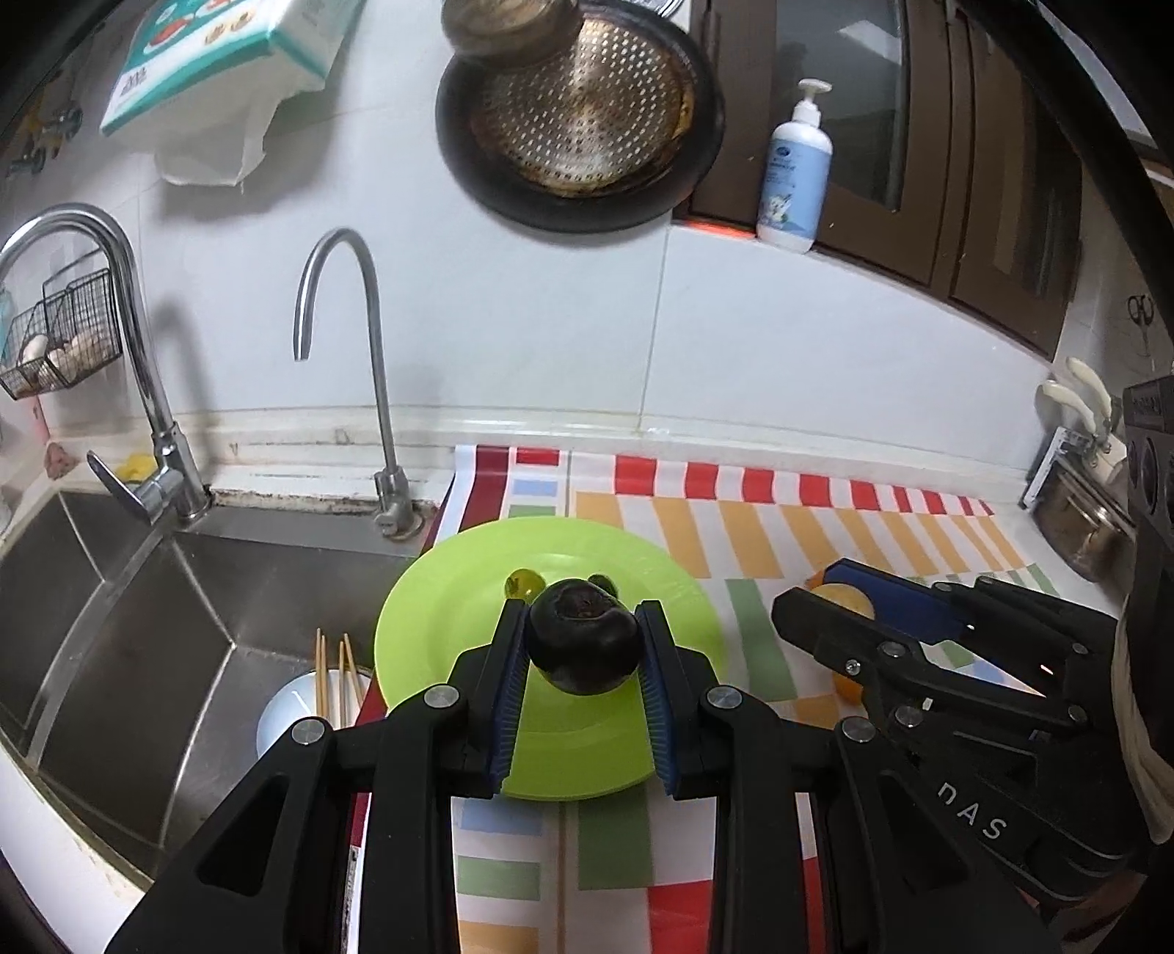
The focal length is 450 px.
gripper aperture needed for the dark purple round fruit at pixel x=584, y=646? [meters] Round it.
0.03 meters
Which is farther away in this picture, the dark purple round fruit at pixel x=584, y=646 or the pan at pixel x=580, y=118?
the pan
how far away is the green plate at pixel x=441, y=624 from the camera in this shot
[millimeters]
277 millimeters
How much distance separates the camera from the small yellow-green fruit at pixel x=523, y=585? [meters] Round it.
0.29 meters
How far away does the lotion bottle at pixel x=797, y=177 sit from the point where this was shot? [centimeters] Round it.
30 centimeters
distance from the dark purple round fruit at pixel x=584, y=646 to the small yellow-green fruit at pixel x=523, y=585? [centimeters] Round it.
19 centimeters
